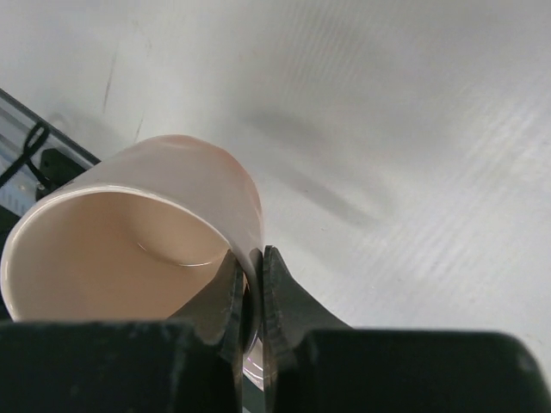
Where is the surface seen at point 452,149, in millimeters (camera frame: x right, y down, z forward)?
(101, -33, 216)

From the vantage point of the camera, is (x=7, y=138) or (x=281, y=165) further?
(x=7, y=138)

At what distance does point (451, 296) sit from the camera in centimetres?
24.0

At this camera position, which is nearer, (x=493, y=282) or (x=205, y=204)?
(x=205, y=204)

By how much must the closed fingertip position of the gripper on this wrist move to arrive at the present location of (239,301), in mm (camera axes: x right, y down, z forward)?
(-1, 4, -58)

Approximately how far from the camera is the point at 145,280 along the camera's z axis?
17.0 centimetres

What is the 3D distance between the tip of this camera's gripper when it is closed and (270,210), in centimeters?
12.7

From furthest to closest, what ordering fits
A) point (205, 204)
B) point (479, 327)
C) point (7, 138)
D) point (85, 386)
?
point (7, 138) > point (479, 327) > point (205, 204) > point (85, 386)

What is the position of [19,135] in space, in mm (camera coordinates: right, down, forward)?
(-264, -73, 369)

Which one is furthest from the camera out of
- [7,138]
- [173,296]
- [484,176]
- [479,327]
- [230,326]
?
[7,138]

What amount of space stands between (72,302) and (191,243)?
0.057 meters

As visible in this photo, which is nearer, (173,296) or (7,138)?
(173,296)

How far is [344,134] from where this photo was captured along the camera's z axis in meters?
0.238

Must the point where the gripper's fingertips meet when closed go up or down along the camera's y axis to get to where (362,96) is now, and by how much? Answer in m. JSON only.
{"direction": "up", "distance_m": 0.085}

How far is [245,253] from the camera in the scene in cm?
11.4

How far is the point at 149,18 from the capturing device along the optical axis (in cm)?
27.1

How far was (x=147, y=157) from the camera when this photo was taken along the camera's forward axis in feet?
0.443

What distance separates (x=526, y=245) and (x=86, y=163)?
345 mm

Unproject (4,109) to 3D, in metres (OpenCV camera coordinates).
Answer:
(-0.280, -0.100, 0.370)

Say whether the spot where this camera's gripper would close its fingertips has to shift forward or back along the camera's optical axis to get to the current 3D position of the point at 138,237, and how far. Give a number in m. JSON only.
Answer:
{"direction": "forward", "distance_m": 0.026}

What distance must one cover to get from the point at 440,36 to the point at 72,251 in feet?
0.689

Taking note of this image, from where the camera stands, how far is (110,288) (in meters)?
0.158

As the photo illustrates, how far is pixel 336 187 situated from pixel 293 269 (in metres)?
0.074

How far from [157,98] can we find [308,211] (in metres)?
0.148

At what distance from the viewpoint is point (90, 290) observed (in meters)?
0.151

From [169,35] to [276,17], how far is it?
8.6 centimetres

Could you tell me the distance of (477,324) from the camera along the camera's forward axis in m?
0.238
